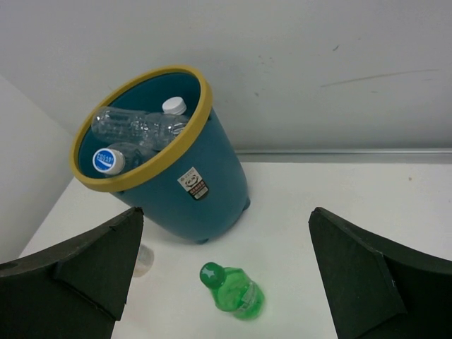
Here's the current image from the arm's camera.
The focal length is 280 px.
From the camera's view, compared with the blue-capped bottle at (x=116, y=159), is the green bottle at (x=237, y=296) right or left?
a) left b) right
b)
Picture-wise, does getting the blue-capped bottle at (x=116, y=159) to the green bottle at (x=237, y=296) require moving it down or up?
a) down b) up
a)
